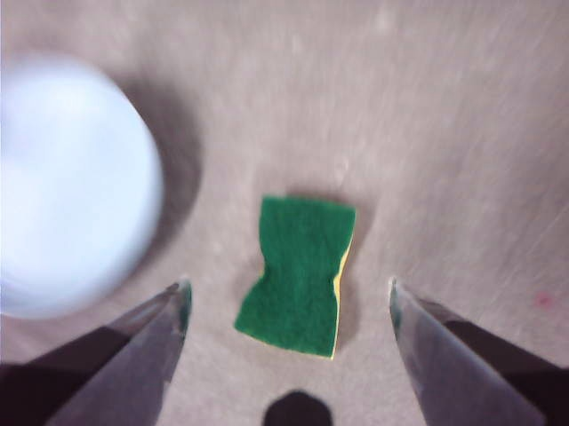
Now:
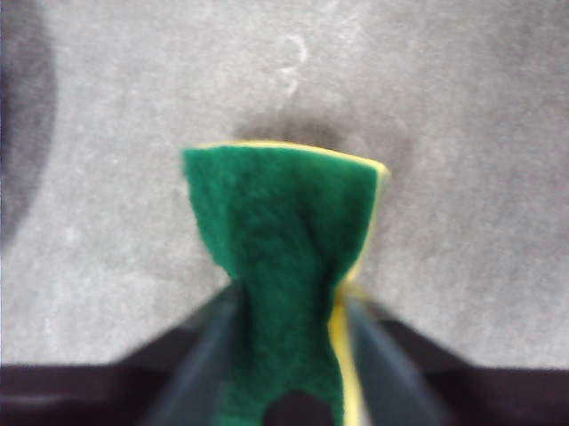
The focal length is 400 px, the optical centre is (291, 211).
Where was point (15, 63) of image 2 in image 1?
[203, 160]
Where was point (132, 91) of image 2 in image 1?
[260, 177]
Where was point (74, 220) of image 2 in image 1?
[219, 238]
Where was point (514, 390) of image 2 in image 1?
on the gripper
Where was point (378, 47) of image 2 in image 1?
[384, 164]
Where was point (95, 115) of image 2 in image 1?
[239, 187]
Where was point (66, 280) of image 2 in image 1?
[209, 270]
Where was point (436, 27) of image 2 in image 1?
[414, 157]
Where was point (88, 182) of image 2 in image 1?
[230, 219]
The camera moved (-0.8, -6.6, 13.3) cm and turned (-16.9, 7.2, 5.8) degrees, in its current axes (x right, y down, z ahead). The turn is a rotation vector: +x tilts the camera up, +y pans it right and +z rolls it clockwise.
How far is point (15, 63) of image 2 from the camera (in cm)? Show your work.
In image 1: (203, 160)
Lens distortion: small
Corrected for the turn = (203, 160) rotated by (16.9, -7.2, -5.8) degrees = (126, 40)
Shift in x = 126 - 15 = 111 px
Pixels from centre = 126 - 291 = -165 px
Depth = (focal length * move right - pixels from centre * move ahead) / shift = (400 * (-0.8) - (-165) * 13.3) / 111 = (-320 - (-2194.5)) / 111 = 1874.5 / 111 = 16.9 cm
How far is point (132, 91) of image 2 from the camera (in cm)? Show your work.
In image 1: (260, 177)
Lens distortion: small
Corrected for the turn = (260, 177) rotated by (16.9, -7.2, -5.8) degrees = (194, 56)
Shift in x = 194 - 132 = 62 px
Pixels from centre = 194 - 291 = -97 px
Depth = (focal length * move right - pixels from centre * move ahead) / shift = (400 * (-0.8) - (-97) * 13.3) / 62 = (-320 - (-1290.1)) / 62 = 970.1 / 62 = 15.6 cm
